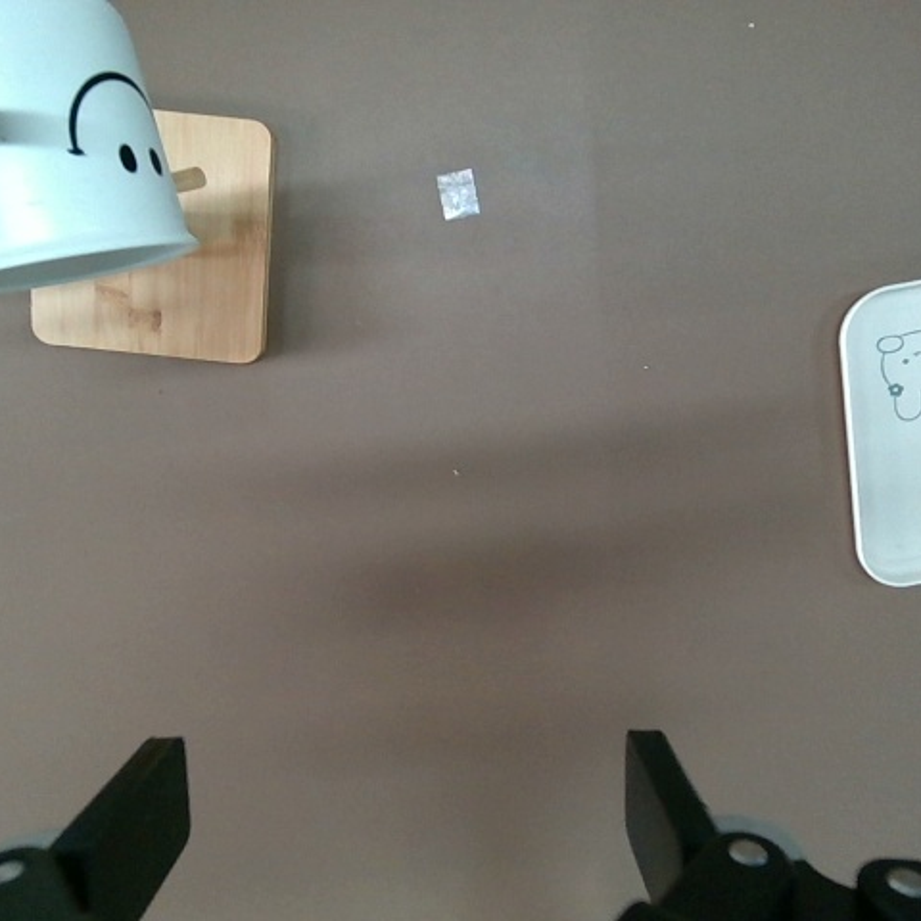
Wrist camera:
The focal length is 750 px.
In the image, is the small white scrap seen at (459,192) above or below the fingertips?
above

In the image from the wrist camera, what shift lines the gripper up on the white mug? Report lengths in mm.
124 mm to the left / 151 mm up

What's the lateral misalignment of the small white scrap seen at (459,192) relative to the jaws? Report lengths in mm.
10 mm to the right

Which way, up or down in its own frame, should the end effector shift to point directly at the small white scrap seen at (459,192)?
up

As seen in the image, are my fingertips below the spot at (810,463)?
yes

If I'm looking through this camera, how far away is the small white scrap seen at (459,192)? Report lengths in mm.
~500 mm

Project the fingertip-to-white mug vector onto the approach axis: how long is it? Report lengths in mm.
~76 mm

